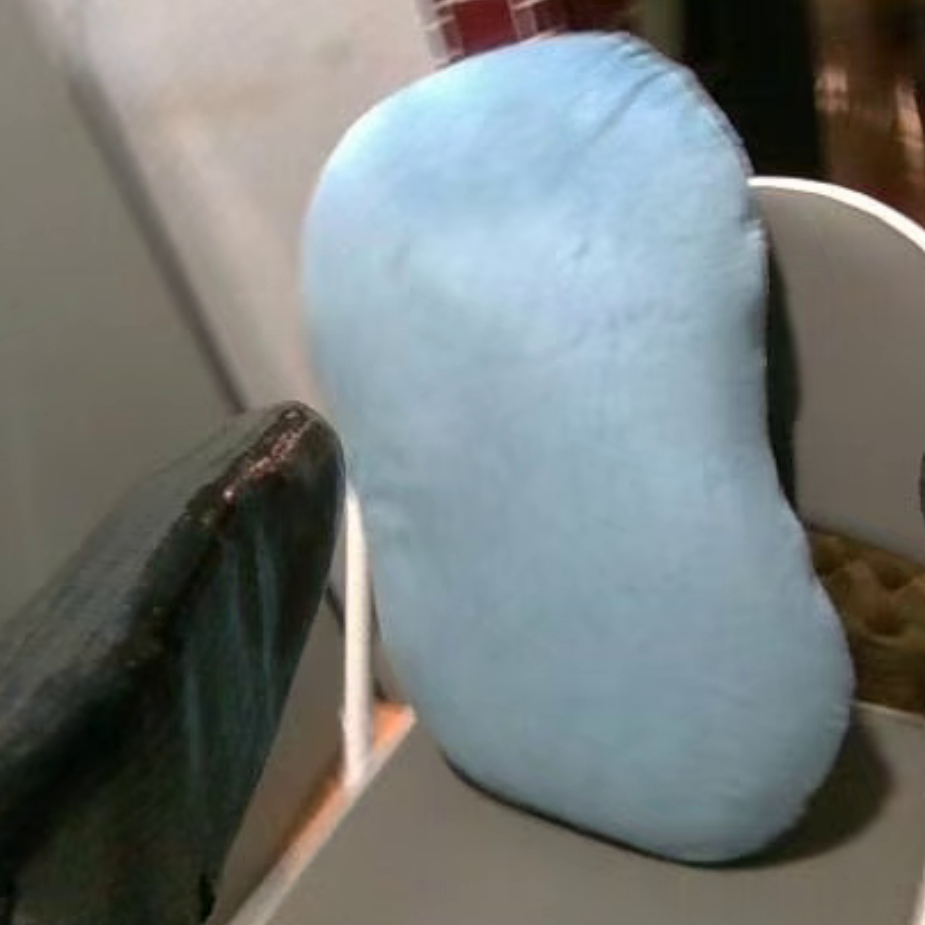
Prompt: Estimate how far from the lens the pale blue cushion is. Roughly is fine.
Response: Around 48 centimeters.

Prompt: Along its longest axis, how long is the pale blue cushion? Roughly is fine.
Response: Around 46 centimeters.

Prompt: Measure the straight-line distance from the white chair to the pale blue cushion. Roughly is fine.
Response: Around 17 centimeters.

